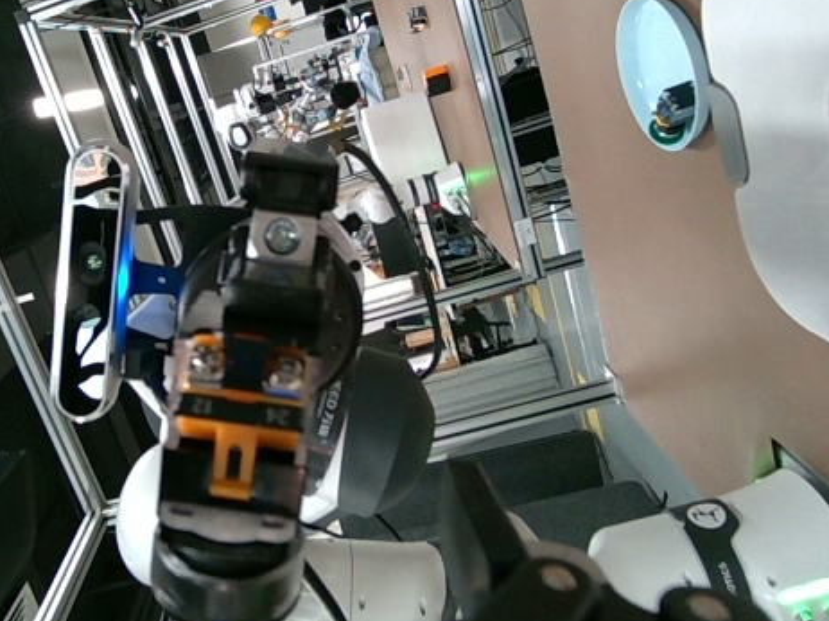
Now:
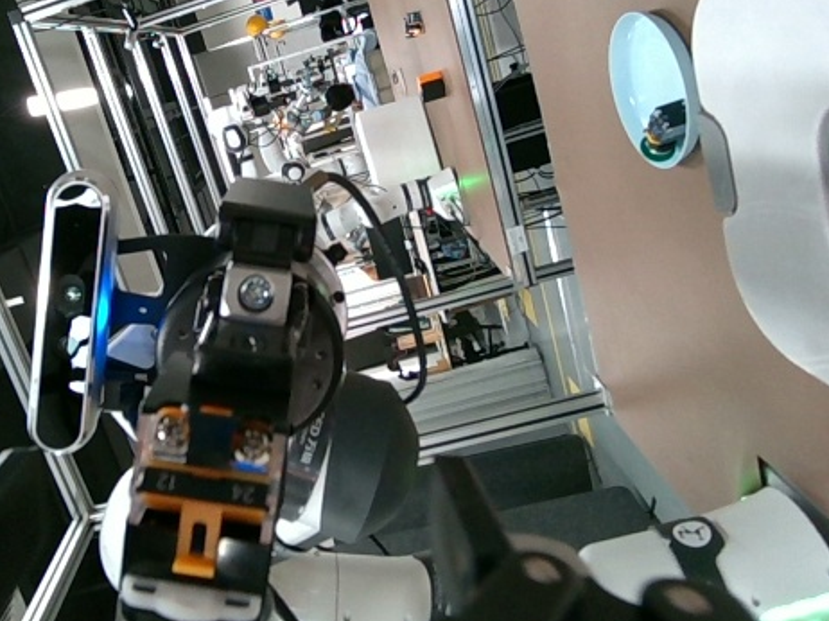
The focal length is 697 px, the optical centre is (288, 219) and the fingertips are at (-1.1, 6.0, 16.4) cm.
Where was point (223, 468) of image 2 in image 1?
[257, 392]
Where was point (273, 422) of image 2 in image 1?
[305, 348]
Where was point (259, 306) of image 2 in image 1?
[285, 248]
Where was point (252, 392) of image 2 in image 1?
[283, 321]
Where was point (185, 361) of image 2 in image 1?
[215, 301]
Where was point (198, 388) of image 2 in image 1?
[231, 318]
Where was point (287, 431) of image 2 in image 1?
[319, 359]
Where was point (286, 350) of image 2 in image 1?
[314, 284]
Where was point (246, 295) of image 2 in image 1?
[273, 238]
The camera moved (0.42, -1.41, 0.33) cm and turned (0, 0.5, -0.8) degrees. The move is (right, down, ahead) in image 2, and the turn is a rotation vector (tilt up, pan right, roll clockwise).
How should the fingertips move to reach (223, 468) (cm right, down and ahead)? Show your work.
Same point in image 1: (257, 392)
Lens distortion: small
Without the rotation = (257, 392) rotated by (0, -0.5, 0.8) degrees = (248, 392)
Disparity in y = 392 − 468 = -76 px
Pixels from centre = 392 − 219 = 173 px
Depth = (focal length × move down − pixels from centre × move ahead) ÷ disparity = (697 × (-1.41) − 173 × 0.33) ÷ (-76) = (-982.77 − 57.09) ÷ (-76) = -1039.86 ÷ (-76) = 13.7 cm
Right of the camera = (x − centre x) × depth ÷ focal length = (223 − 288) × 13.7 ÷ 697 = -1.3 cm
Down from the camera = (y − centre y) × depth ÷ focal length = (468 − 219) × 13.7 ÷ 697 = 4.9 cm
Offset = (right, down, depth) − fingertips = (-1.3, 4.9, 13.7) − (-1.1, 6.0, 16.4) = (-0.2, -1.1, -2.7) cm
Between the fingers? maybe
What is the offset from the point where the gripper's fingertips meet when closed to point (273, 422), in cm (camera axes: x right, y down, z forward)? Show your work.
Same point in image 1: (305, 348)
Lens distortion: small
Without the rotation = (305, 348) rotated by (0, -0.5, 0.8) degrees = (297, 348)
Disparity in y = 348 − 422 = -74 px
Pixels from centre = 348 − 219 = 129 px
Depth = (focal length × move down − pixels from centre × move ahead) ÷ disparity = (697 × (-1.41) − 129 × 0.33) ÷ (-74) = (-982.77 − 42.57) ÷ (-74) = -1025.34 ÷ (-74) = 13.9 cm
Right of the camera = (x − centre x) × depth ÷ focal length = (273 − 288) × 13.9 ÷ 697 = -0.3 cm
Down from the camera = (y − centre y) × depth ÷ focal length = (422 − 219) × 13.9 ÷ 697 = 4.0 cm
Offset = (right, down, depth) − fingertips = (-0.3, 4.0, 13.9) − (-1.1, 6.0, 16.4) = (0.8, -2.0, -2.5) cm
Between the fingers? no
